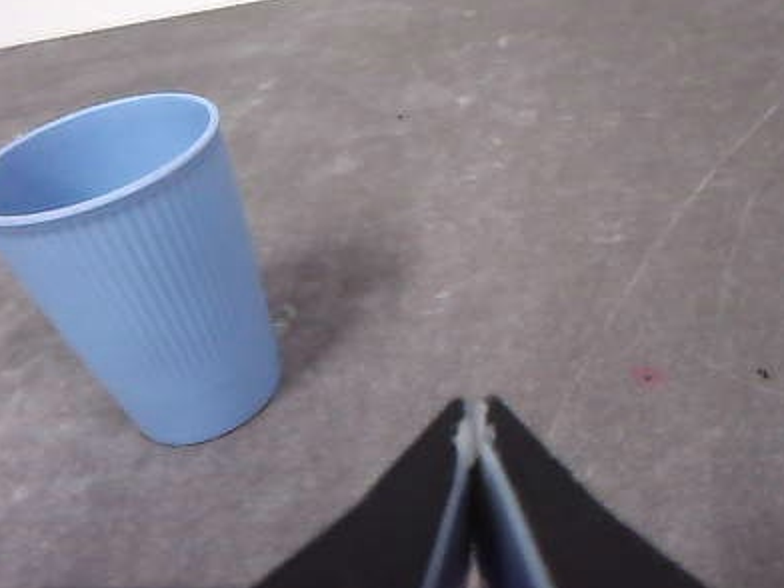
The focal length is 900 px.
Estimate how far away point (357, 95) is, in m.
0.563
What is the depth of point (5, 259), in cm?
27.6
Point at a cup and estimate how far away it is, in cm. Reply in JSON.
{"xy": [111, 209], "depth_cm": 26.1}
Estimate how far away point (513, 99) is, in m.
0.508
